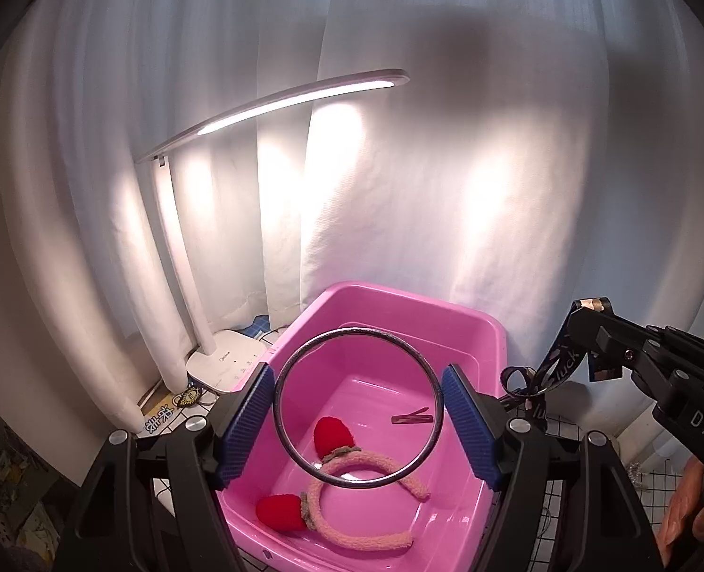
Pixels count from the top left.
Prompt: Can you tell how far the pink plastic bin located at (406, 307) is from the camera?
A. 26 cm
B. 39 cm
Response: B. 39 cm

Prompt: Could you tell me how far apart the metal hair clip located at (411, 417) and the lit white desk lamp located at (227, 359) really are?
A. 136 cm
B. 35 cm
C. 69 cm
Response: B. 35 cm

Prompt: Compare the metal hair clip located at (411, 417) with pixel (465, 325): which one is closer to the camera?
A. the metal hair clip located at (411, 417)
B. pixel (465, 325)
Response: B. pixel (465, 325)

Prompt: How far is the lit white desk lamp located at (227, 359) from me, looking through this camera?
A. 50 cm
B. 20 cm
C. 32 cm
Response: A. 50 cm

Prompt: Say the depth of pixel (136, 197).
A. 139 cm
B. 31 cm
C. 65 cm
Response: B. 31 cm

